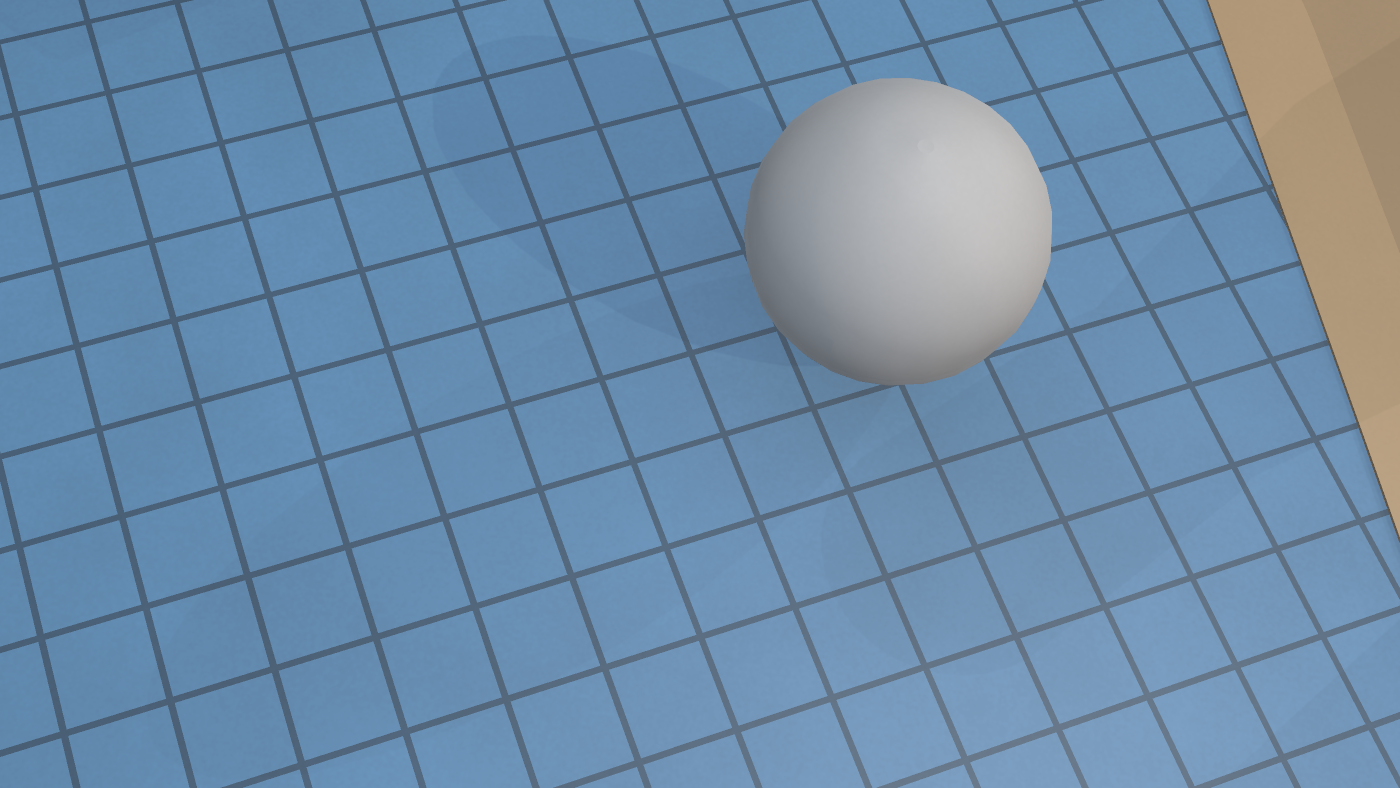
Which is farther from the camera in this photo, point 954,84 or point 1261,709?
point 954,84

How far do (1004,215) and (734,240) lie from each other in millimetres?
55

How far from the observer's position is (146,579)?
28.3 cm

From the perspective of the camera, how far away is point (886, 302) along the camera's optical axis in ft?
0.898

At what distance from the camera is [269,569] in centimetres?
28.5

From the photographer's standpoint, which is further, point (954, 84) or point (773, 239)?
point (954, 84)

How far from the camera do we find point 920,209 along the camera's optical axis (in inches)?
10.66

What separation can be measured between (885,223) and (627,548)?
61 millimetres

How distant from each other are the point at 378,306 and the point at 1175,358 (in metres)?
0.125

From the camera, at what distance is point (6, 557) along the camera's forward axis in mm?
282

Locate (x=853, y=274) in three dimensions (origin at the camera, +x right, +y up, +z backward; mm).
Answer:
(21, 16, -273)

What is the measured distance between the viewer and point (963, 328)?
27.8 centimetres

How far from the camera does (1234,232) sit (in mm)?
326

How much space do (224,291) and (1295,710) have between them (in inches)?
6.73

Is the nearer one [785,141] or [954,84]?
[785,141]

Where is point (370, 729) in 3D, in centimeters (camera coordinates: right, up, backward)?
(-4.6, -4.6, -27.6)

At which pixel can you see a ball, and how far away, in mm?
(898, 231), 271 mm

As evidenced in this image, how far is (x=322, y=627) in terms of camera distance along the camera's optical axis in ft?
0.924
